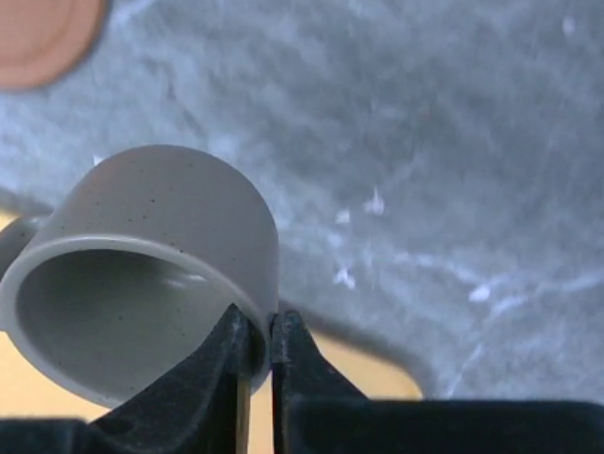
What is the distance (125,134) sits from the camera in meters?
0.262

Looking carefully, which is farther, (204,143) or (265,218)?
(204,143)

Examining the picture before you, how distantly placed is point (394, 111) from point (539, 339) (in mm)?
154

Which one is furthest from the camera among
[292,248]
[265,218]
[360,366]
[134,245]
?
[360,366]

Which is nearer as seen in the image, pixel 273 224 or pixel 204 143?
pixel 273 224

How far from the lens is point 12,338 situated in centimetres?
14.2

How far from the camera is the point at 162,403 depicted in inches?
3.27

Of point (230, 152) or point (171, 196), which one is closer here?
point (171, 196)

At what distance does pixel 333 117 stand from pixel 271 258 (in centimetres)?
13.3

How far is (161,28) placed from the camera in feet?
0.810

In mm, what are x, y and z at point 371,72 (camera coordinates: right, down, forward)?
(31, -68, 260)

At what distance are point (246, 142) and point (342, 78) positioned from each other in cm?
5.1

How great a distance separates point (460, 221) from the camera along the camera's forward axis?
289 millimetres

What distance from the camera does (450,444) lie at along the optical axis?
0.033 meters

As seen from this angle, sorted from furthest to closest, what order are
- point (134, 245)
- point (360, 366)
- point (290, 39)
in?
point (360, 366), point (290, 39), point (134, 245)

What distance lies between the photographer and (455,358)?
0.318 metres

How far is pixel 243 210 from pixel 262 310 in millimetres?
28

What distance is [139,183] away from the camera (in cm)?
13.6

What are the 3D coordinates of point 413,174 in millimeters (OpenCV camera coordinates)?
(53, -25, 279)

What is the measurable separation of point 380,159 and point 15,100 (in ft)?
0.546

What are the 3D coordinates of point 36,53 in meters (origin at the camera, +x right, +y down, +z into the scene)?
(-0.111, -0.072, 0.241)

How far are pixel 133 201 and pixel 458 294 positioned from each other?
0.704 feet

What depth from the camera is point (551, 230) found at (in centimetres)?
29.5
